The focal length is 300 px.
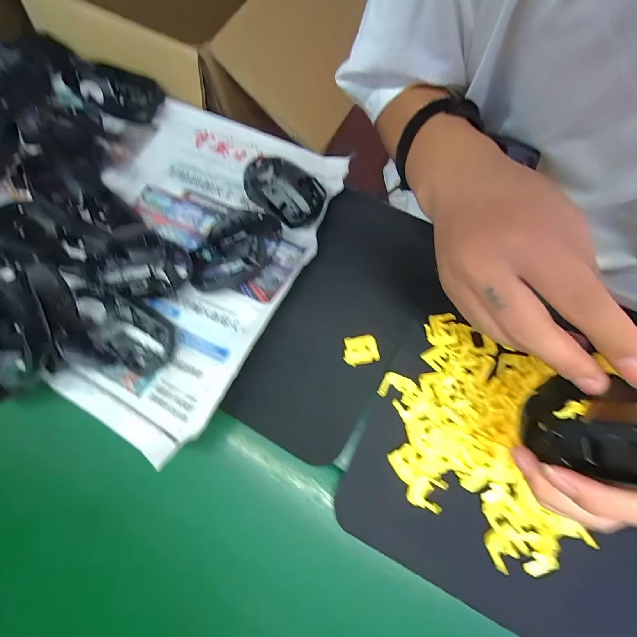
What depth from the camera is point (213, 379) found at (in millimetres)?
294

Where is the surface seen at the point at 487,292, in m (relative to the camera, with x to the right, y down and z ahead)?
(0.090, -0.014, 0.160)

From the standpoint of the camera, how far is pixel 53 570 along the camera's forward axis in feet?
1.06

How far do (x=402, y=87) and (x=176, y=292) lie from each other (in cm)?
29.8

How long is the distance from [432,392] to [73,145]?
0.50 meters

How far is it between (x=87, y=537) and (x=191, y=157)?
0.48m

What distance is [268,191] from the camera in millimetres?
347

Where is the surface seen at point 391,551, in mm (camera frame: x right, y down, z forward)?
(66, 210, 272)

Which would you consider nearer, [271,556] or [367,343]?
[367,343]

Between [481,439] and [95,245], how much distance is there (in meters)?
0.44

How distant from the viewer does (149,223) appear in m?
0.37

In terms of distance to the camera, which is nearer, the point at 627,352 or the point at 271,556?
the point at 627,352

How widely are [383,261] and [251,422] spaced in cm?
23.1

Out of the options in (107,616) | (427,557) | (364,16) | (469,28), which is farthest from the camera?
(107,616)

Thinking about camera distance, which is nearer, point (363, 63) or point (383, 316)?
point (363, 63)

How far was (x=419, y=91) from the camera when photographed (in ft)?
0.83

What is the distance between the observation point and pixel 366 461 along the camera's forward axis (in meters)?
0.30

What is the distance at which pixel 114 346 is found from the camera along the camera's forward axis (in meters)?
0.33

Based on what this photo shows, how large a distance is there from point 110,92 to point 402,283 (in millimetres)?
468

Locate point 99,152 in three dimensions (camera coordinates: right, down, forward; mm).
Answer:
(-277, -210, 381)

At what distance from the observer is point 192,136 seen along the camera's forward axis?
1.300 ft

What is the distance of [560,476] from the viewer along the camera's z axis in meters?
0.15

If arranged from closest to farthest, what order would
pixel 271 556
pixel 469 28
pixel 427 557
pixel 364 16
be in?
pixel 469 28 < pixel 364 16 < pixel 427 557 < pixel 271 556
